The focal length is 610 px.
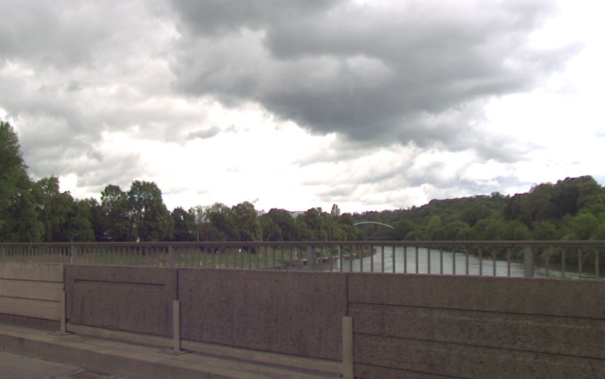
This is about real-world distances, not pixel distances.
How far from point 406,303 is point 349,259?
6.56 ft

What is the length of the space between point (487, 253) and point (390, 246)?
992mm

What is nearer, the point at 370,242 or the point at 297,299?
the point at 297,299

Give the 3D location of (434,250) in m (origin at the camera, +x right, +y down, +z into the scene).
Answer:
(1.35, 0.62, 6.54)

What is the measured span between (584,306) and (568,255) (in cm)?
162

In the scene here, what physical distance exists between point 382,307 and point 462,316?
646mm

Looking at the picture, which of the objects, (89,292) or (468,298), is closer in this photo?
(468,298)

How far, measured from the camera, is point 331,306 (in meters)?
5.28

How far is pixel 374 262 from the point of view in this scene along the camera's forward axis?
6.89 metres

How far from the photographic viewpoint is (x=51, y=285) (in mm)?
7747

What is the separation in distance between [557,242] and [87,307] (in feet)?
17.2

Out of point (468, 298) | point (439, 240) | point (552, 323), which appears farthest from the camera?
point (439, 240)

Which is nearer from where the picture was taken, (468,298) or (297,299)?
(468,298)

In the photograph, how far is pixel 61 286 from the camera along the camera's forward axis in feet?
24.8

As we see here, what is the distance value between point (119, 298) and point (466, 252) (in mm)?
3841

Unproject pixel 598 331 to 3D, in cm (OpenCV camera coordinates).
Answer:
(192, 91, 423)

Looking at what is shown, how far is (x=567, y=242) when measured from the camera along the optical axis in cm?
579

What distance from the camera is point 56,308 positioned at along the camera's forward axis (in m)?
7.63

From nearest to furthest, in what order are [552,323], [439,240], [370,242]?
[552,323]
[439,240]
[370,242]

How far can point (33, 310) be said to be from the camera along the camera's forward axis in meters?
7.92

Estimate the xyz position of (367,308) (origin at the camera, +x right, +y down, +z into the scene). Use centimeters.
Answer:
(52, 95, 507)

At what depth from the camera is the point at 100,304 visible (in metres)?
7.09

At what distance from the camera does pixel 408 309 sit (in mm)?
4938
